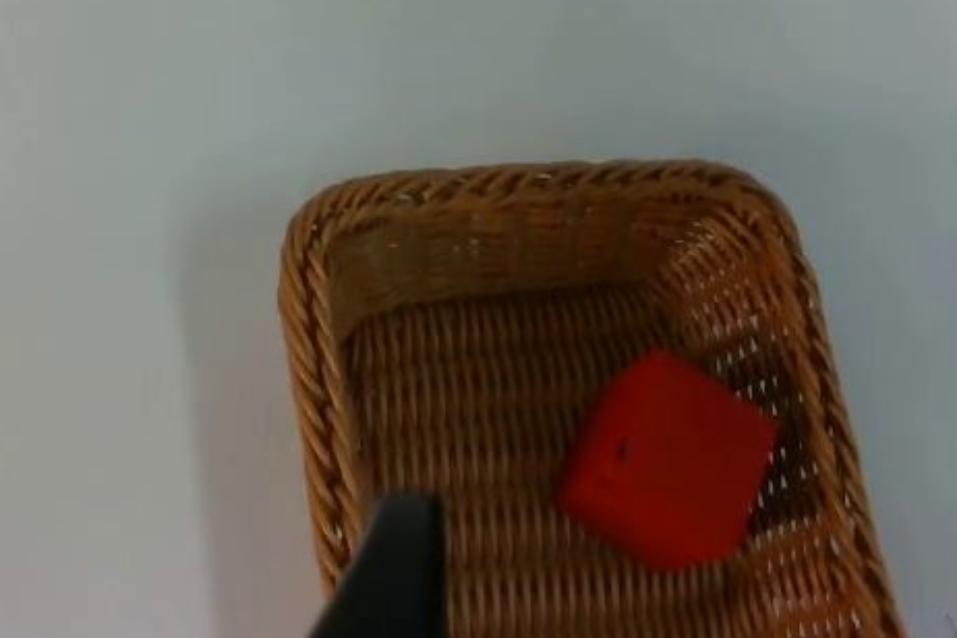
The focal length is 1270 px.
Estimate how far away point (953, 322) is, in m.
0.528
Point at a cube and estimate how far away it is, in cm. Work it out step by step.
Location: (668, 456)
Edge pixels: (621, 550), (722, 386)
Size in the image = √((722 - 621)² + (550 - 386)²) = 193 px
Real size ≈ 6.6 cm
Distance = focal length · real size / size in the image = 1270 · 6.6 / 193 = 43.4 cm
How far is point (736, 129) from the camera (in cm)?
54.1
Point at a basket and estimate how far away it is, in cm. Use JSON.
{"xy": [307, 351], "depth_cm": 39.1}
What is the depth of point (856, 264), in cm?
52.8
